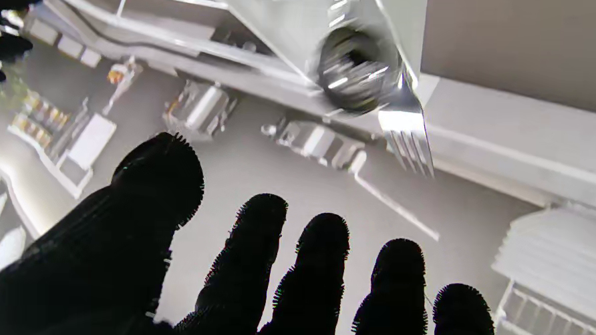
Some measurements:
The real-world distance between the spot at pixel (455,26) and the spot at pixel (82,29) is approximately 0.863 m.
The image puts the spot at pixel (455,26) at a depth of 0.313 m.
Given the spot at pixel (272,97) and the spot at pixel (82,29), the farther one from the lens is the spot at pixel (82,29).
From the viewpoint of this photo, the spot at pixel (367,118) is 0.444 m away.
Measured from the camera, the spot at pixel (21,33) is 0.854 m away.
